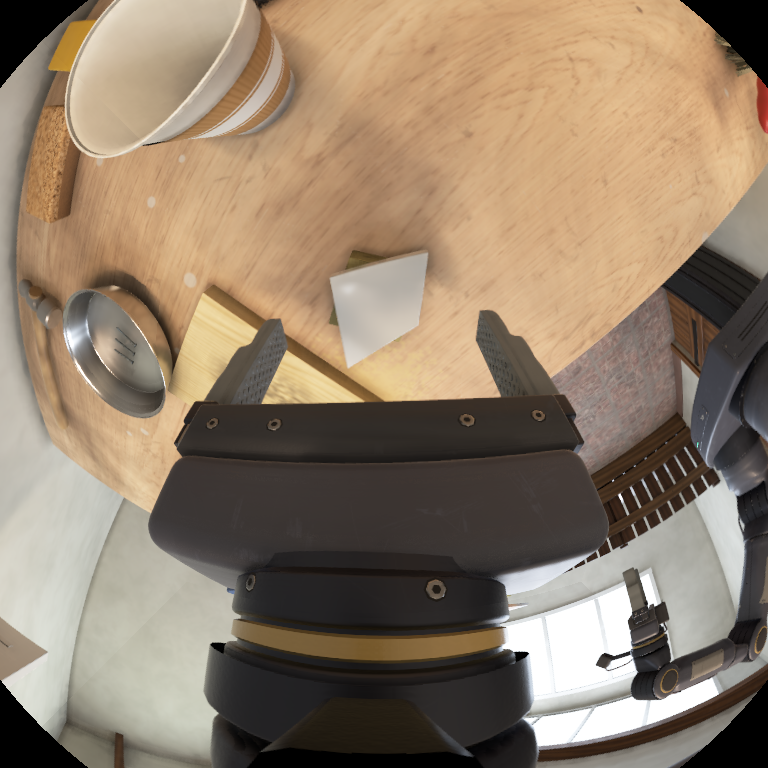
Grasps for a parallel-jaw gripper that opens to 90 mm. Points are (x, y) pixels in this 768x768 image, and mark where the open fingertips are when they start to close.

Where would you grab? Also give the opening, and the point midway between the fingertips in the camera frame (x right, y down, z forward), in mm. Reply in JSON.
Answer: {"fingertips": [[326, 306], [434, 296]], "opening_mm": 78, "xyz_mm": [-3, -59, 201]}

